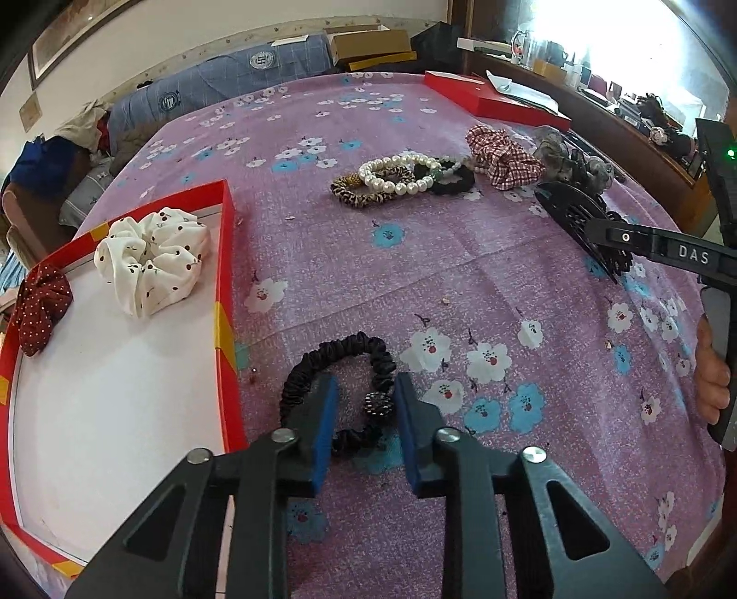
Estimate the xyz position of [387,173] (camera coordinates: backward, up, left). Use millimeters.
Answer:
(-220, 114, -17)

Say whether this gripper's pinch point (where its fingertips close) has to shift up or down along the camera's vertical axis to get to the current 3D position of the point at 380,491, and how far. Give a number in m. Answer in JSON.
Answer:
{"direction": "down", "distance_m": 0.042}

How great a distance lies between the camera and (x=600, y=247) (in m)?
0.17

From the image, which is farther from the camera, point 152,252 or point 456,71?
point 456,71

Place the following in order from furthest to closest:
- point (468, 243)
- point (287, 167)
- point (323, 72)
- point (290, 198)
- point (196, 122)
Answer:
1. point (323, 72)
2. point (196, 122)
3. point (287, 167)
4. point (290, 198)
5. point (468, 243)

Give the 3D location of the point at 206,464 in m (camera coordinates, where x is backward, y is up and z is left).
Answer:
(-0.061, -0.044, 0.045)

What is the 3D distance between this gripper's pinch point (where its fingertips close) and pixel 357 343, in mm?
19

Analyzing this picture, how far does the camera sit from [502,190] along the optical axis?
0.736 feet

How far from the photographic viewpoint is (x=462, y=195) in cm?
21.4

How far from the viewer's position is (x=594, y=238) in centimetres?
14.9

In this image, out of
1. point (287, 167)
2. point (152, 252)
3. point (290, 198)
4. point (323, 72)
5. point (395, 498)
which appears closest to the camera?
point (395, 498)

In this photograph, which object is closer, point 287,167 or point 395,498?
point 395,498

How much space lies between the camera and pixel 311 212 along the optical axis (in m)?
0.20

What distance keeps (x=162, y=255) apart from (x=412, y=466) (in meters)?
0.17

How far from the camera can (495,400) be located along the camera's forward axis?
0.403ft

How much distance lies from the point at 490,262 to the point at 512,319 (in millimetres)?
44

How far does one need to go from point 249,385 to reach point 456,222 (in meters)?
0.17

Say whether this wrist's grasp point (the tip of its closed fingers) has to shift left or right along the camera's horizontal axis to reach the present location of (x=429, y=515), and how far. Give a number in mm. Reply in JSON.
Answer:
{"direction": "right", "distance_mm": 27}

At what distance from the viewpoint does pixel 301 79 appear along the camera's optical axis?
43.3 centimetres

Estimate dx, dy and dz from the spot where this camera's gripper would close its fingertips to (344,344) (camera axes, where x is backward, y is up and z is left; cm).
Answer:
(-0.5, 1.7, 1.0)

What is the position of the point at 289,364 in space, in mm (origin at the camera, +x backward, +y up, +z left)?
(-133, -28, 38)

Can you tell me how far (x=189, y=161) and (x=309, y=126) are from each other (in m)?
0.16

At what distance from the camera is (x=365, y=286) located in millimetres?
160

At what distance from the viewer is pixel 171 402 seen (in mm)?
113

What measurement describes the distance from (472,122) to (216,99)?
1.43 meters

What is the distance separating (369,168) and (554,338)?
18.7 cm

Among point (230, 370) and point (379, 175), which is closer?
point (230, 370)
